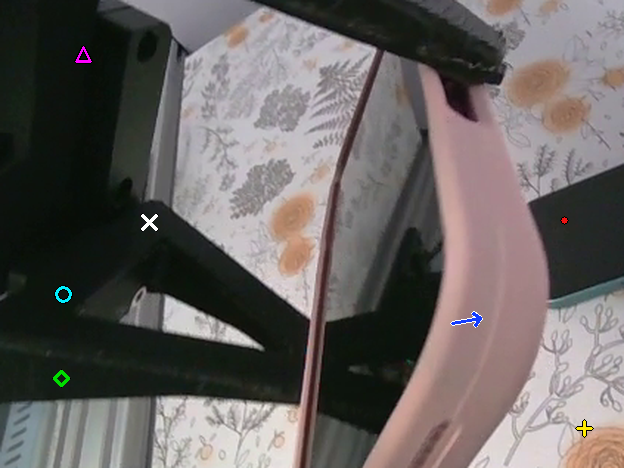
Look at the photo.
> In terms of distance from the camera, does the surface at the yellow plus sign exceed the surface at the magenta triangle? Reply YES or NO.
YES
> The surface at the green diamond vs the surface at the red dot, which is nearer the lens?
The surface at the green diamond
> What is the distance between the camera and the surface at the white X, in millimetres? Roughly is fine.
Approximately 177 mm
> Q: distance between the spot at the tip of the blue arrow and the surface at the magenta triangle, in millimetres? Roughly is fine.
Approximately 119 mm
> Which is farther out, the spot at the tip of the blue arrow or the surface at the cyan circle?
The surface at the cyan circle
